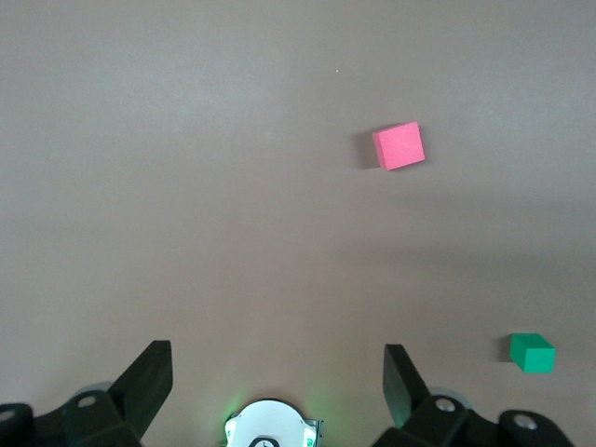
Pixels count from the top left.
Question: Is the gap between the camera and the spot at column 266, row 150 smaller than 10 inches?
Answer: no

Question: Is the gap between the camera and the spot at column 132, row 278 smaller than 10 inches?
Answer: no

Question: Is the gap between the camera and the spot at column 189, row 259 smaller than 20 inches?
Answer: no

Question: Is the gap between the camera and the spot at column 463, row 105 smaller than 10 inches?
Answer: no

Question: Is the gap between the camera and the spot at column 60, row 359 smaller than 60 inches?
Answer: yes

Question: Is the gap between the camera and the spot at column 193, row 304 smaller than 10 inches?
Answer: no

